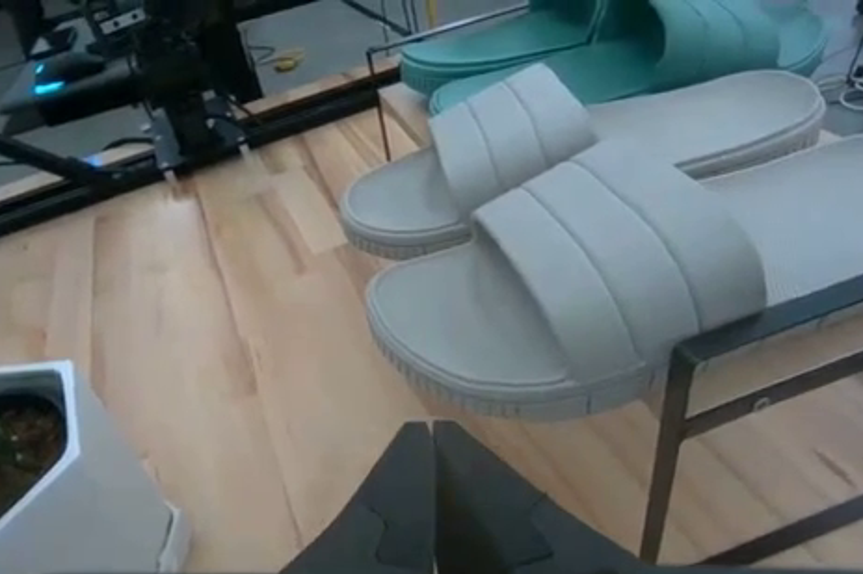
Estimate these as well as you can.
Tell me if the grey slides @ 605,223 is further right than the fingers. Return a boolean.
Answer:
True
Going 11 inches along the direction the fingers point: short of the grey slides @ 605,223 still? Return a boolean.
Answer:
False
